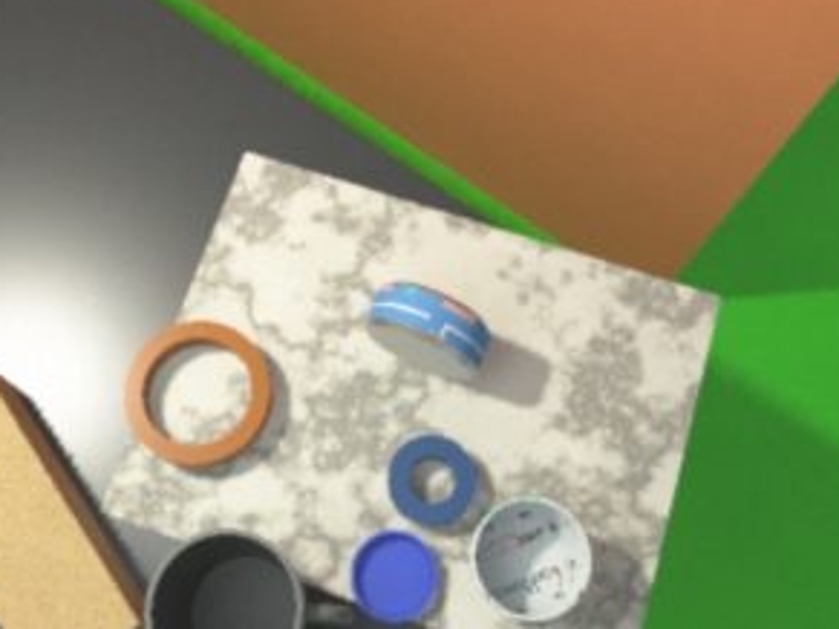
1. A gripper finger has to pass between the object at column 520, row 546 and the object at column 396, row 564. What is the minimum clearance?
24 millimetres.
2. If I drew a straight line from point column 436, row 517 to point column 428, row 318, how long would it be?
137 millimetres.
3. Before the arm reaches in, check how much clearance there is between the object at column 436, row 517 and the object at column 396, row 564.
8 millimetres.
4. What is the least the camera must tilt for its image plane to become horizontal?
16°.
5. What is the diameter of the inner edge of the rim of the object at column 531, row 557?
71 millimetres.
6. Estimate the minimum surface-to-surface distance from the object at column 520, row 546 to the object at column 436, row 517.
16 millimetres.
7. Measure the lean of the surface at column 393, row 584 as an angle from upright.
90°.
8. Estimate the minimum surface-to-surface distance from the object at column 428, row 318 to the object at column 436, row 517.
41 millimetres.
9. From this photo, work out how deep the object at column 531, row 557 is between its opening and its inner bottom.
48 millimetres.
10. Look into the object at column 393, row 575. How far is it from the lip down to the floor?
9 millimetres.
